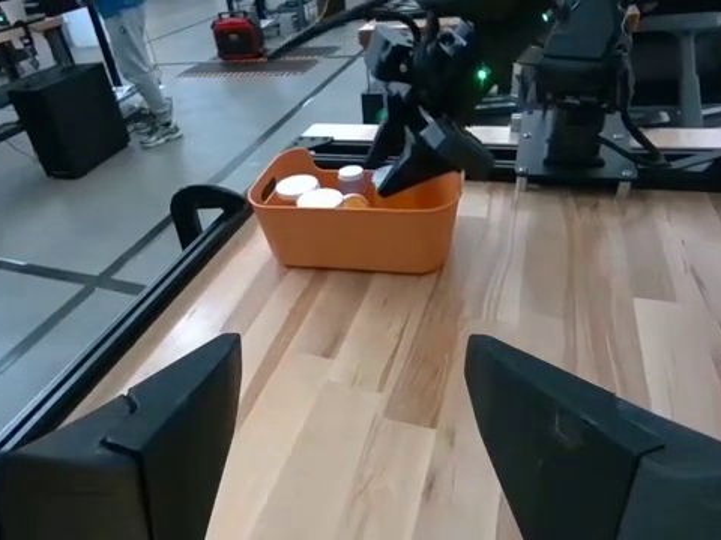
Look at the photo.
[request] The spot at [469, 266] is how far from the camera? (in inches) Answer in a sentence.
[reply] From where the picture was taken, the spot at [469, 266] is about 18.7 in away.
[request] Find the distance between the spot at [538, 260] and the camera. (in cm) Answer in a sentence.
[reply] The camera sees the spot at [538, 260] at a depth of 47.6 cm.
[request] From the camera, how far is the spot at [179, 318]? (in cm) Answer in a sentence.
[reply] The distance from the camera to the spot at [179, 318] is 44.3 cm.
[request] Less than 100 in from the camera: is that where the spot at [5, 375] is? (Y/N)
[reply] Y
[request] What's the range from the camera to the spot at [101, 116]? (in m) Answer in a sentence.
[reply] The distance between the lens and the spot at [101, 116] is 2.939 m.
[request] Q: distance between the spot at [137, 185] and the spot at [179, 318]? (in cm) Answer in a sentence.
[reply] A straight line from the spot at [137, 185] to the spot at [179, 318] would be 259.2 cm long.
